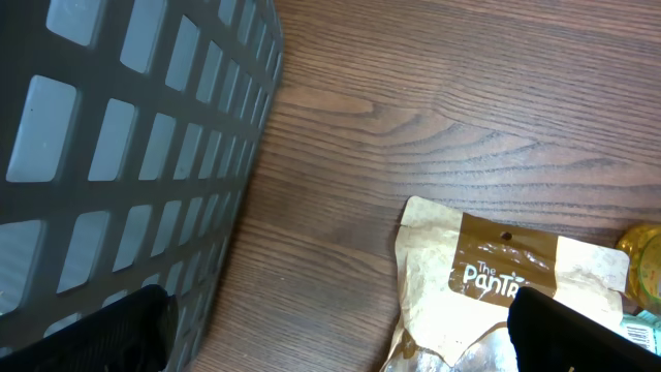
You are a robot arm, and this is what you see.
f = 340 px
[INFO] fingertips to the tan snack bag seen at (469, 257): 17.7 cm
[INFO] offset from gripper axis to the grey basket seen at (140, 78): left 6.3 cm, then up 5.6 cm
[INFO] remaining stroke from the gripper tips to the grey basket seen at (140, 78): 4.6 cm
